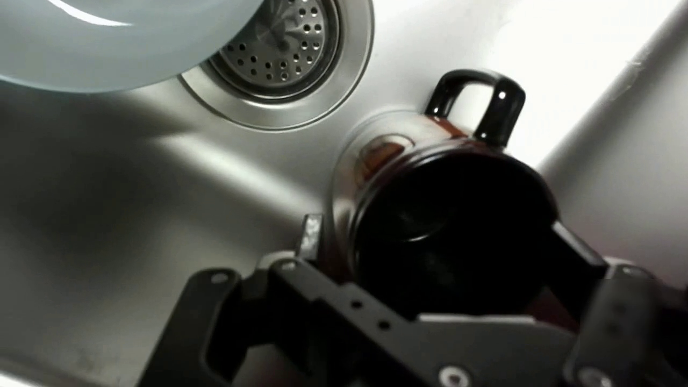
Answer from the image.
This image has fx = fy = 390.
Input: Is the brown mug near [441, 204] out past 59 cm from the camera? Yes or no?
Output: no
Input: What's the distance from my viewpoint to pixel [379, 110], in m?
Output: about 0.246 m
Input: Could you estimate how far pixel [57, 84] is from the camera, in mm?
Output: about 164 mm
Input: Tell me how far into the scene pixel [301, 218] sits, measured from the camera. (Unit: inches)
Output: about 10.4 in
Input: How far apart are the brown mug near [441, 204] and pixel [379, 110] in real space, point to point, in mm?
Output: about 70 mm
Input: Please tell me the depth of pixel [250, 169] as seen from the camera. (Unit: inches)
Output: about 9.9 in
